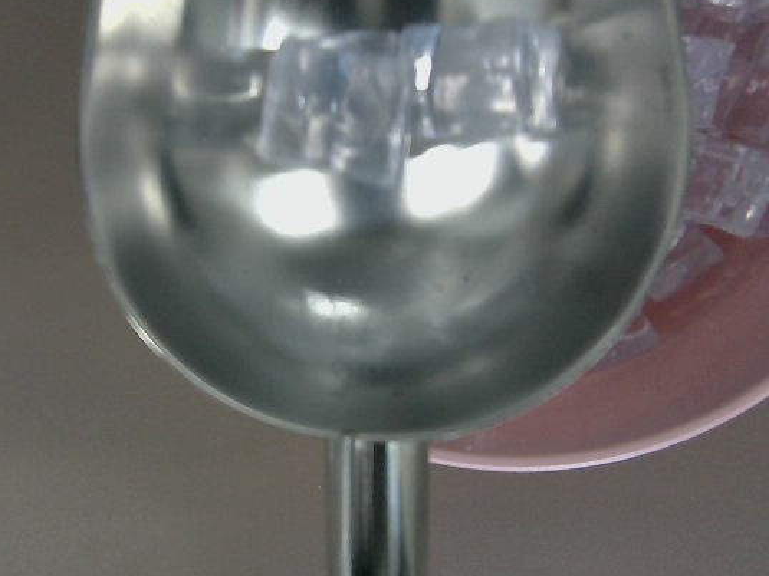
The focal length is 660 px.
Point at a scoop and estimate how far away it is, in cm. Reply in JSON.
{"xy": [390, 315], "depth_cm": 11.5}
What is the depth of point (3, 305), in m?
0.281
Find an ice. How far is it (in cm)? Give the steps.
Position in the image: (729, 181)
Edge pixels: (721, 228), (737, 144)
Apparent size = sqrt((737 - 721)^2 + (228 - 144)^2) = 86 px
Real size: about 2.3 cm
Depth = focal length * real size / apparent size = 660 * 2.3 / 86 = 17.7 cm
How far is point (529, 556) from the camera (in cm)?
24.3
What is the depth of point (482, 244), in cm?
11.7
